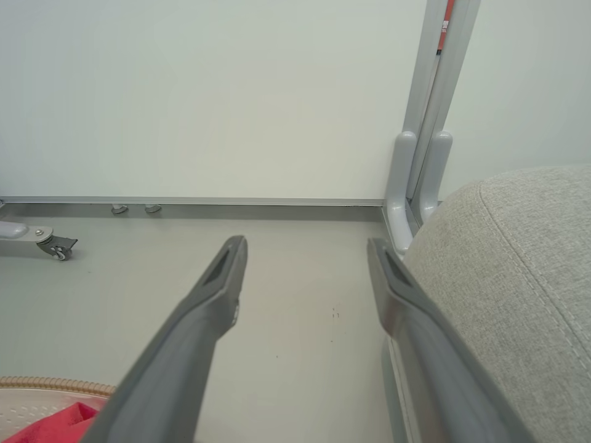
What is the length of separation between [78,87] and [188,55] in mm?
224

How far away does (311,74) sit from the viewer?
51.1 centimetres

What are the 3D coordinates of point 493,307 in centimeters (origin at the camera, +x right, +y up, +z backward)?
(13.3, -5.8, -20.0)

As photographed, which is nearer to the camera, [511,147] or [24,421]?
[24,421]

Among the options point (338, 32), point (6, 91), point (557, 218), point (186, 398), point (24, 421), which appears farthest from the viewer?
point (6, 91)

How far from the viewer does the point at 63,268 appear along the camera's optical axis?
63.8 cm

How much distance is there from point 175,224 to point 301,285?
358 millimetres

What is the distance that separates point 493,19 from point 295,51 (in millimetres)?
307

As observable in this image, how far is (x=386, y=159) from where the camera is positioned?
605 mm

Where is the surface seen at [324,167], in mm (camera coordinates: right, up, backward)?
(60, 110, -622)

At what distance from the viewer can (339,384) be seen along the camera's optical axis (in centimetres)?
44.6

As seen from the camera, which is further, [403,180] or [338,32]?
[403,180]

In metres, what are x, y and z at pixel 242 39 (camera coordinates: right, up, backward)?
(-0.085, 0.294, -0.482)

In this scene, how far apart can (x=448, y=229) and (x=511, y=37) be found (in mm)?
407

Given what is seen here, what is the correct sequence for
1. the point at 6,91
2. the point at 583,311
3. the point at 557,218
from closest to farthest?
1. the point at 583,311
2. the point at 557,218
3. the point at 6,91

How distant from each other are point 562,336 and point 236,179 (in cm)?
58.3

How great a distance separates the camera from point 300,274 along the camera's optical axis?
23.86 inches

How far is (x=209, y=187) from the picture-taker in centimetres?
66.8

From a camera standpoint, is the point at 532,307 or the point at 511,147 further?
the point at 511,147

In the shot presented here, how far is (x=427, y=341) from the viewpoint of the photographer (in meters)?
0.069

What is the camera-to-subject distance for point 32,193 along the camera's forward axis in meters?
0.702

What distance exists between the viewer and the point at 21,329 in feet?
1.736

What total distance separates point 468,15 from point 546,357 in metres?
0.500
